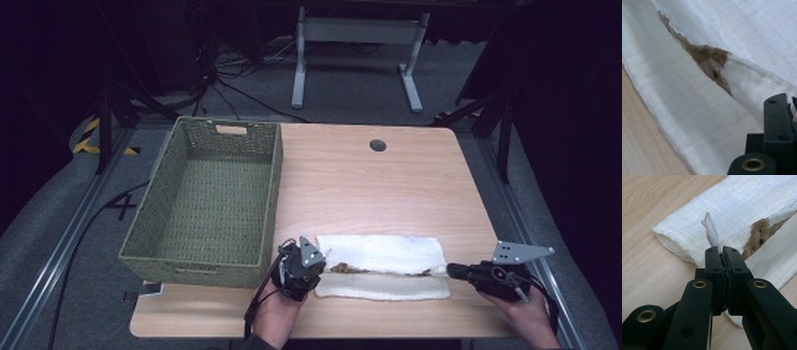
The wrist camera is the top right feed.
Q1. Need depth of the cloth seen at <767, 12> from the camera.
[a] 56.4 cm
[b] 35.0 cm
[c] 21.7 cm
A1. [c] 21.7 cm

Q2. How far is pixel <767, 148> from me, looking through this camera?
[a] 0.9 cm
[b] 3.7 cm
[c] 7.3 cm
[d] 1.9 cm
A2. [c] 7.3 cm

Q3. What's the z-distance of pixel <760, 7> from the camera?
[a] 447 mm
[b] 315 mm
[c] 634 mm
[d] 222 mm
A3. [d] 222 mm

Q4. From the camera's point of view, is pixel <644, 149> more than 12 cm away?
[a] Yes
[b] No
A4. [a] Yes

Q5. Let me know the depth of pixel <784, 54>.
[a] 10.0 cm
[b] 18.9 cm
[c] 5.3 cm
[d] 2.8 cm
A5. [b] 18.9 cm

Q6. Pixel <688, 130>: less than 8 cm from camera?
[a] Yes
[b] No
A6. [b] No

